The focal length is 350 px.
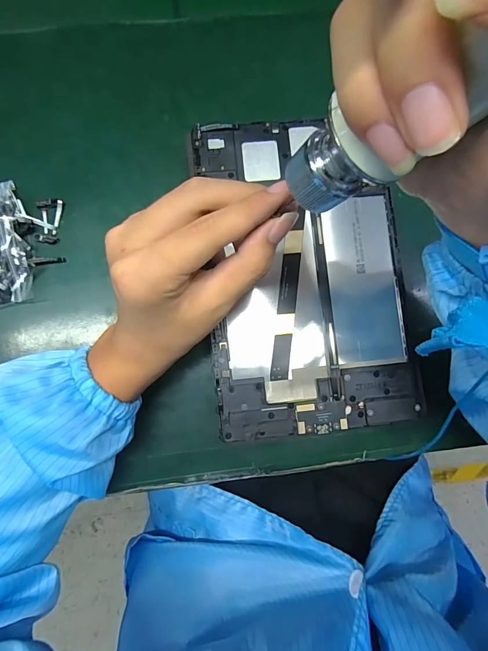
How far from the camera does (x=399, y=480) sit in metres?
0.42

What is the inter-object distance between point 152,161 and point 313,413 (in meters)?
0.25

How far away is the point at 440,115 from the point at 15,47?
37.8 centimetres

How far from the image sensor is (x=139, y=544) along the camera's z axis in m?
0.42

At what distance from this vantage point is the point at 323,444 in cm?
28.5

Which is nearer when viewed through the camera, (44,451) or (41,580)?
(44,451)

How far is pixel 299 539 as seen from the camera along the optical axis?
13.52 inches

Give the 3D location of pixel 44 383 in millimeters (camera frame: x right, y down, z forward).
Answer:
(-121, 35, 214)

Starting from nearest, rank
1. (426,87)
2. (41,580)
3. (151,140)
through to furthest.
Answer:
(426,87) < (41,580) < (151,140)

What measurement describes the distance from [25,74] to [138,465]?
34.2 cm

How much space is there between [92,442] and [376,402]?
0.644 feet

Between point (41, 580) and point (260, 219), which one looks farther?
point (41, 580)

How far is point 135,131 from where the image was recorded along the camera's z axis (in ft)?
0.98

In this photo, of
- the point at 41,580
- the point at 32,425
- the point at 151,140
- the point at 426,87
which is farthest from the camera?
the point at 151,140

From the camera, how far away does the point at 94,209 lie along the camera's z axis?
0.30 m

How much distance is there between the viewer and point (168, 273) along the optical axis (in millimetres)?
164

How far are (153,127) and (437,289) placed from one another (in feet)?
0.85

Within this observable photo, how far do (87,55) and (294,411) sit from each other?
1.132ft

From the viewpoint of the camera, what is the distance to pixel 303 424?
257 mm

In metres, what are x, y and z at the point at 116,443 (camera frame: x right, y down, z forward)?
(-0.084, 0.078, 0.232)

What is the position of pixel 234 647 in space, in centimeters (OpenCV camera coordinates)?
(-0.7, 23.6, 25.9)

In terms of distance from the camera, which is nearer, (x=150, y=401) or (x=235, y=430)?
(x=235, y=430)

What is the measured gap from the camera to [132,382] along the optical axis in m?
0.22
